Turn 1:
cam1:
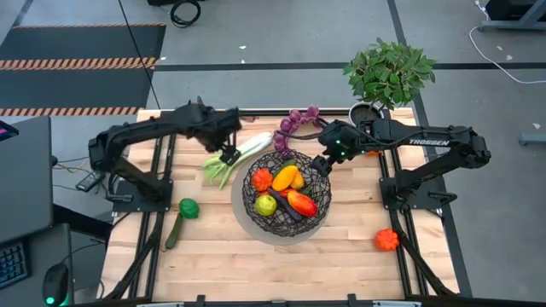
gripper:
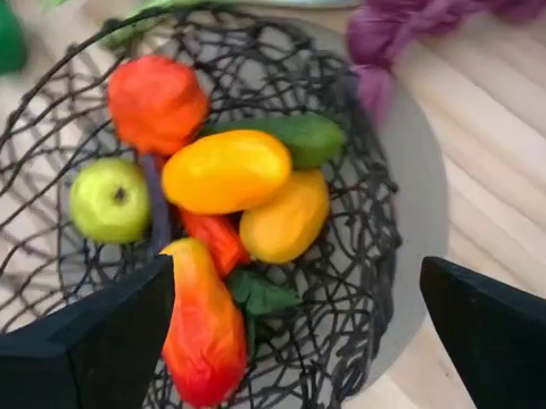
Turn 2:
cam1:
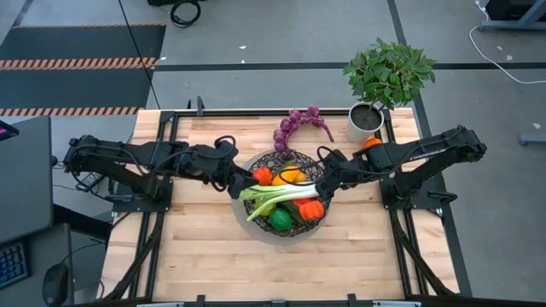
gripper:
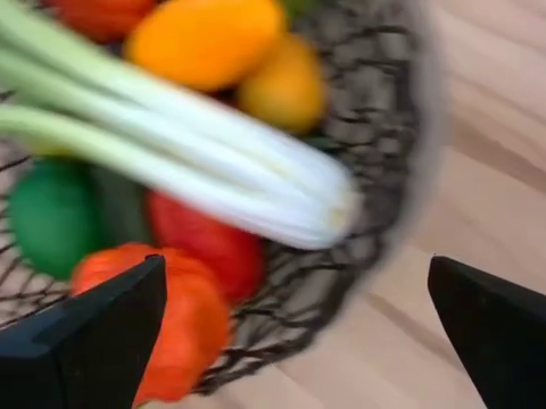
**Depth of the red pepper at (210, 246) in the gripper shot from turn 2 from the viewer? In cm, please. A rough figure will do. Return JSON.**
{"value_cm": 21}

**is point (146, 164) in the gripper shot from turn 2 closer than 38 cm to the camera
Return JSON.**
{"value": true}

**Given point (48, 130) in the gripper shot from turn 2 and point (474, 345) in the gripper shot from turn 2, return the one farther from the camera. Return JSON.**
{"value": "point (48, 130) in the gripper shot from turn 2"}

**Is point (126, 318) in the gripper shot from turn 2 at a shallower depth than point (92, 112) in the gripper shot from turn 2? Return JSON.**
{"value": true}

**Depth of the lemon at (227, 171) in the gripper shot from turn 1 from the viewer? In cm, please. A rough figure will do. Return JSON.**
{"value_cm": 23}

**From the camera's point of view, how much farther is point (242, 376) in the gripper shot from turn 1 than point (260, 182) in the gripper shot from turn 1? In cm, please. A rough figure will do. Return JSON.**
{"value_cm": 3}

